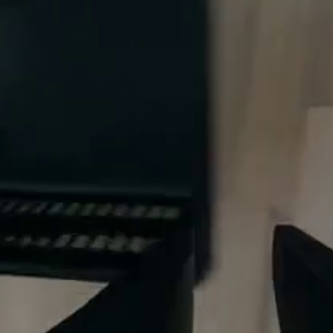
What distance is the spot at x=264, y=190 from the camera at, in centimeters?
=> 24.1 cm or so.
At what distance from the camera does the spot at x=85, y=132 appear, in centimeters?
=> Somewhere near 25.2 cm.
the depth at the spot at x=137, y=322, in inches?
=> The camera is 2.6 in from the spot at x=137, y=322.
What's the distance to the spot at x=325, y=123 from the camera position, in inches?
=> Roughly 9.0 in from the viewpoint.
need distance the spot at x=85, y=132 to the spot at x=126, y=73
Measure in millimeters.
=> Roughly 35 mm.
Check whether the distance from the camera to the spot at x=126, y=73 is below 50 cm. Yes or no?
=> Yes
